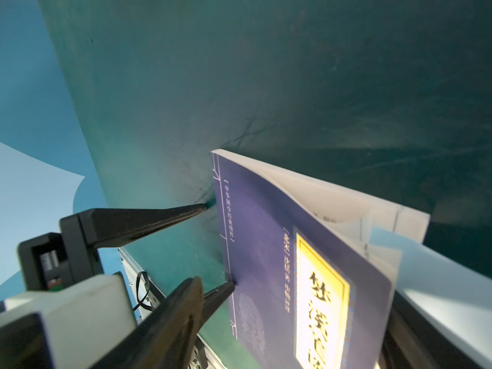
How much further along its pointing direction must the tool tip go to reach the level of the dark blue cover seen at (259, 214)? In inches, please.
It's 2 inches.
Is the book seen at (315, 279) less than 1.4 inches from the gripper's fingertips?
Yep
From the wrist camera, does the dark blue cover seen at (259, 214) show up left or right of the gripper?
Left, judging by the image.
